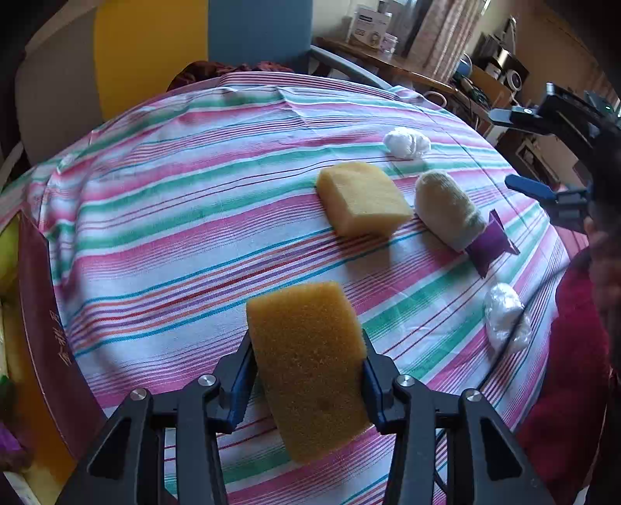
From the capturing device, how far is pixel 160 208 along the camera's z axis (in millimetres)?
169

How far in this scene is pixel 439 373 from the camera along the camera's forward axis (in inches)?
5.77

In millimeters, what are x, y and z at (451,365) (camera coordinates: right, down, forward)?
(113, 72, 150)

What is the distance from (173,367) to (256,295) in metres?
0.072

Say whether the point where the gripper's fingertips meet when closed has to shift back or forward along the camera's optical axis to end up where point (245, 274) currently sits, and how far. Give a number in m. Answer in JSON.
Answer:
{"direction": "forward", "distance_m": 0.028}

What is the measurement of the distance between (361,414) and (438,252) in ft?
0.575

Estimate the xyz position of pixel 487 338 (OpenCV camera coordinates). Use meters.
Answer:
(0.167, 0.061, 0.167)

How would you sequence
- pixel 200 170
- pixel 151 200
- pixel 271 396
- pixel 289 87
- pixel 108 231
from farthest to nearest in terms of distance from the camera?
pixel 289 87 → pixel 200 170 → pixel 151 200 → pixel 108 231 → pixel 271 396

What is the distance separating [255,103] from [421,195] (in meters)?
0.244

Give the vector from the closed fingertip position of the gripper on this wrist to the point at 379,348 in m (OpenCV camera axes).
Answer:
(0.050, 0.017, 0.020)

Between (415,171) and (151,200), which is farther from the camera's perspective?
(415,171)

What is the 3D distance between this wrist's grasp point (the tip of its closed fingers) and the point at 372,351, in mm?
44

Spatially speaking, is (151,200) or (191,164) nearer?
(151,200)

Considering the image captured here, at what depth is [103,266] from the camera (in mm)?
130

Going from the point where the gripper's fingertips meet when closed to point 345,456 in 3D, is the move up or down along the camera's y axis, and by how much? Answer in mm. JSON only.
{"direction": "down", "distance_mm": 76}

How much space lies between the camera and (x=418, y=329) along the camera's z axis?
162 millimetres

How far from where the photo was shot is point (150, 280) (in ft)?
0.460

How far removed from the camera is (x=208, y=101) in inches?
9.19

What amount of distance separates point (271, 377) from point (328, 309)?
36 mm

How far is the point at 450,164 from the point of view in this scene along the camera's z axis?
301 mm

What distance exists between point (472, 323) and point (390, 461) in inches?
5.34

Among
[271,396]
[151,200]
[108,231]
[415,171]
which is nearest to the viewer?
[271,396]

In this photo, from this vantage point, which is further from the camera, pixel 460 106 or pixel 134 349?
pixel 460 106

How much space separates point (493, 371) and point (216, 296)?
0.239 meters

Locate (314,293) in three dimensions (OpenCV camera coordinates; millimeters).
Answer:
(4, 9, 100)

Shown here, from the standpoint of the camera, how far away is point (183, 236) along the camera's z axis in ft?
0.531

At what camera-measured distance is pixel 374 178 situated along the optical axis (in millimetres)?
181
